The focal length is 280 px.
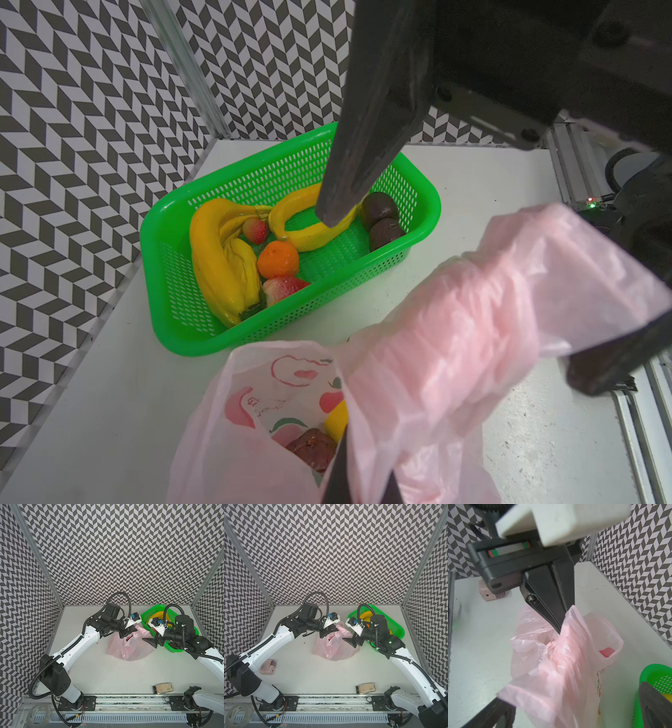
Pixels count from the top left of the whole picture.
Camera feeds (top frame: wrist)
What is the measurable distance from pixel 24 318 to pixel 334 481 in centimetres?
53.5

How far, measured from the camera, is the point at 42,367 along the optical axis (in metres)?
0.417

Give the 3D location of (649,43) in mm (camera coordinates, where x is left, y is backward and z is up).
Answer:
(-71, -63, 44)

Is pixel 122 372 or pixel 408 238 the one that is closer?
pixel 408 238

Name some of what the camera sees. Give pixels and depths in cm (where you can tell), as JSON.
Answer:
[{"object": "dark brown fruit", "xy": [310, 443]}, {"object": "green basket", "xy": [165, 226], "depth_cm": 42.8}]

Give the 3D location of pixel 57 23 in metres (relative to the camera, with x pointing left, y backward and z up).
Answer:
(0.368, -0.435, 0.281)

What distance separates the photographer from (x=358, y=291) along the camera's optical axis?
0.415 m

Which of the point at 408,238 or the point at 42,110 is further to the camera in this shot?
the point at 42,110

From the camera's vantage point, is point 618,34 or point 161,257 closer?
point 618,34

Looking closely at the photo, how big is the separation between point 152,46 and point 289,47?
9.71 inches

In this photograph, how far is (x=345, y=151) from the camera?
0.092 meters

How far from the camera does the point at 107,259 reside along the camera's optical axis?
1.637 ft

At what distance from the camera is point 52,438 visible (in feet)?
1.226

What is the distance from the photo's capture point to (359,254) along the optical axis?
17.62 inches

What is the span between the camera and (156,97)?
0.579 m

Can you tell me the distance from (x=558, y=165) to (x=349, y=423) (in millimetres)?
613

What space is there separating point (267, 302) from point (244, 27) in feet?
1.596

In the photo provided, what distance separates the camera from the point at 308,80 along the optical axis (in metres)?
0.605
